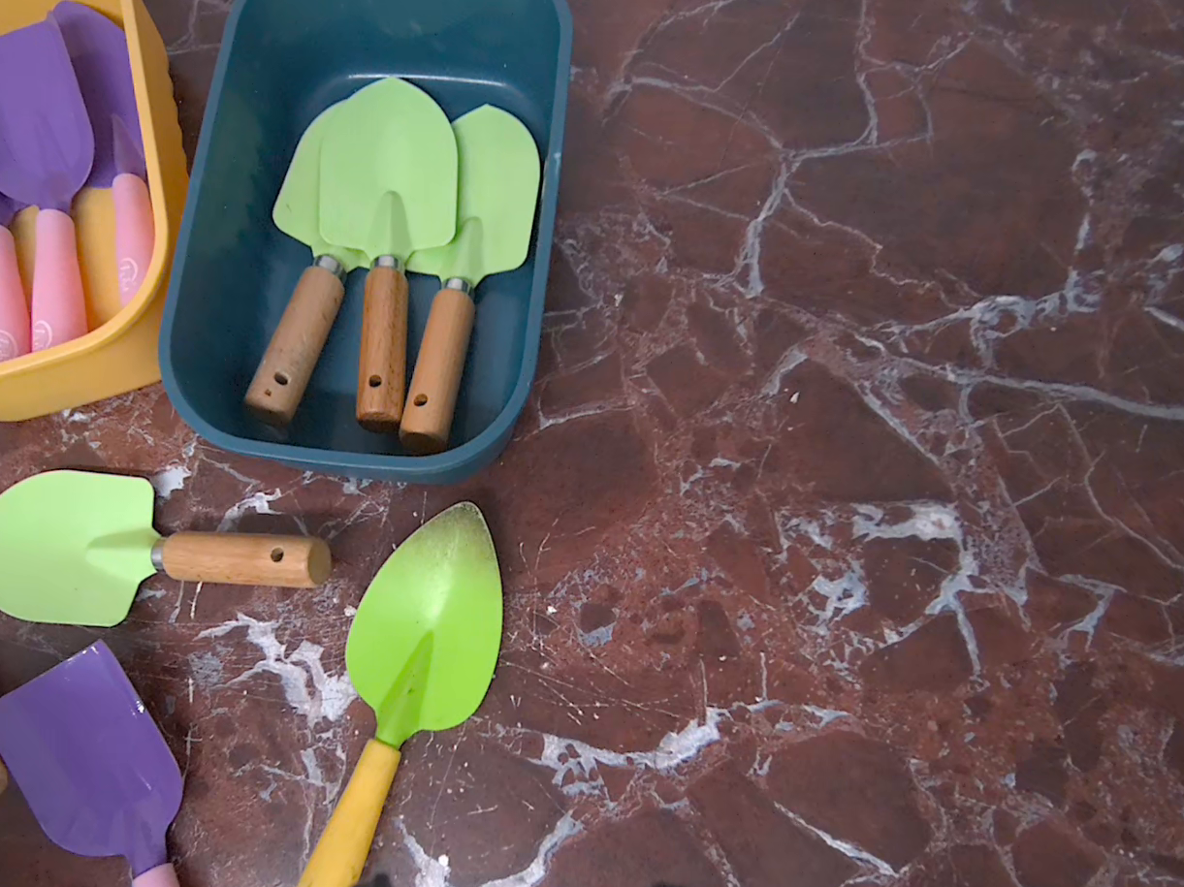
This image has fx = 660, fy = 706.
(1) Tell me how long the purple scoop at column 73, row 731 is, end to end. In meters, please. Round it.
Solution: 0.10 m
